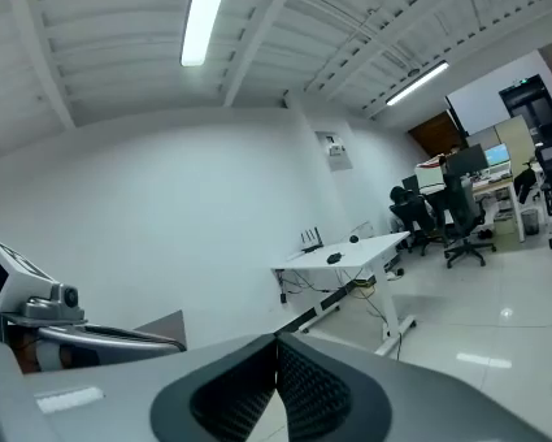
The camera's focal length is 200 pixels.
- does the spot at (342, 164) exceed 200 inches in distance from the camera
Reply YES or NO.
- NO
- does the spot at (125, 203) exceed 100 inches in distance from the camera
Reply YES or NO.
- NO
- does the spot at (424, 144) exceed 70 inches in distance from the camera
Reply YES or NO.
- YES
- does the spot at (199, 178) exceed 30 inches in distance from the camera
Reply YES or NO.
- YES
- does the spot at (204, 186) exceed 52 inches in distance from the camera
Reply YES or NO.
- YES
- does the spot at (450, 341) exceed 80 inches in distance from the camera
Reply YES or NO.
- NO
